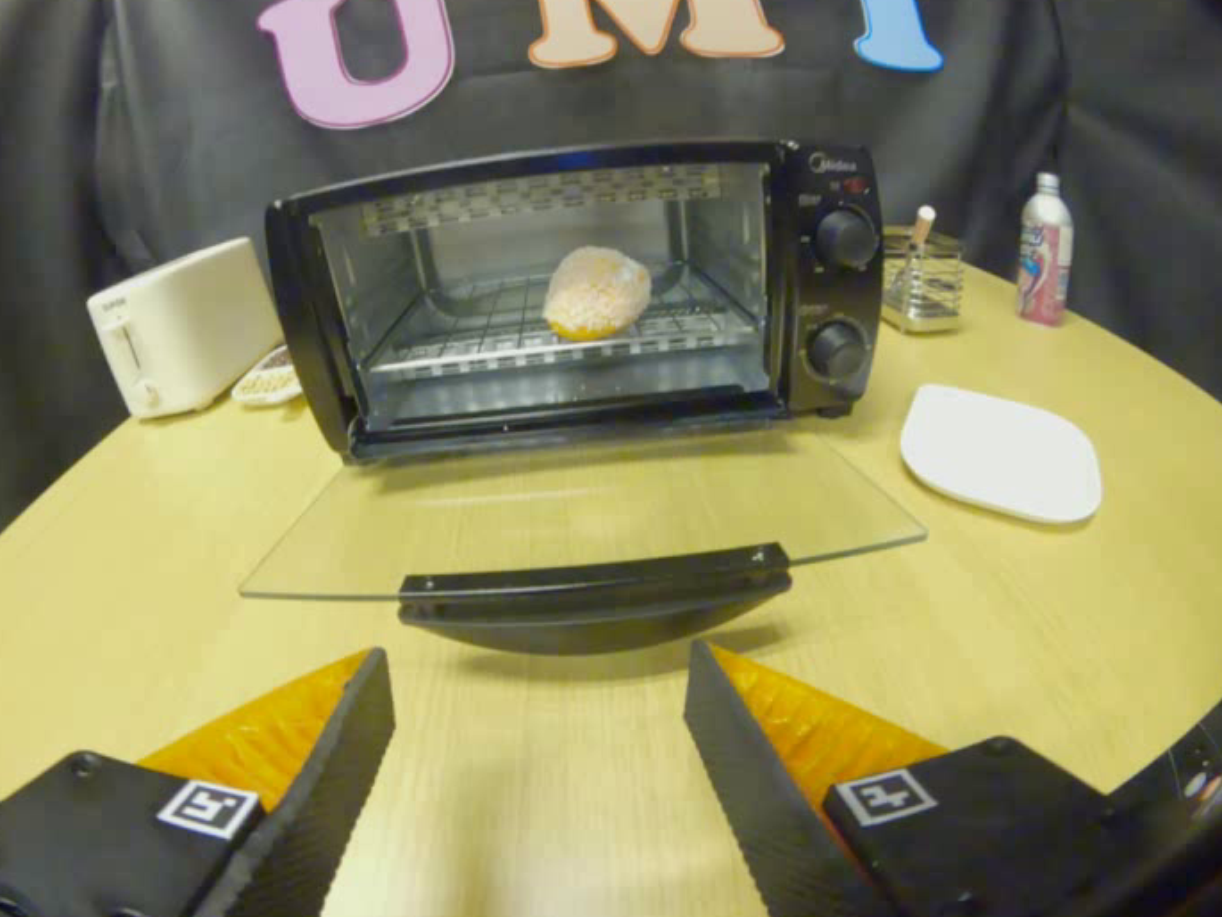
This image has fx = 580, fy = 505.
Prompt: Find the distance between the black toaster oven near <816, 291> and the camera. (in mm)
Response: about 291 mm

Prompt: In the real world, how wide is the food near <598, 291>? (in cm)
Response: about 5.8 cm

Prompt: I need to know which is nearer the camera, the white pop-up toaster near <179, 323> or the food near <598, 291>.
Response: the food

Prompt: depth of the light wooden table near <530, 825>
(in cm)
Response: about 15.5 cm

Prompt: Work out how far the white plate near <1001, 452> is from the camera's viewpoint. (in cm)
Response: about 28.3 cm

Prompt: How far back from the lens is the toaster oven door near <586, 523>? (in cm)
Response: about 30.2 cm

